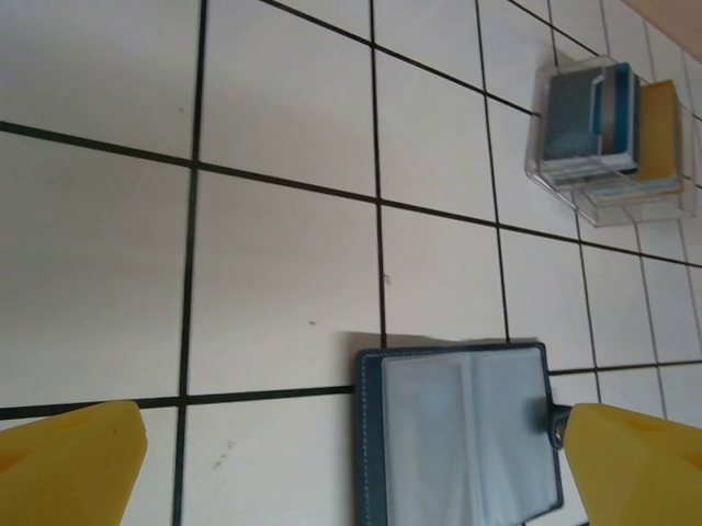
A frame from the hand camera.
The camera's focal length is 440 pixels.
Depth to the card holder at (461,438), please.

9.1 inches.

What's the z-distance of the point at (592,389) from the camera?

12.6 inches.

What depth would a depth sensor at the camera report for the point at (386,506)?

7.8 inches.

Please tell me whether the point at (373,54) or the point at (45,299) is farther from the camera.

The point at (373,54).

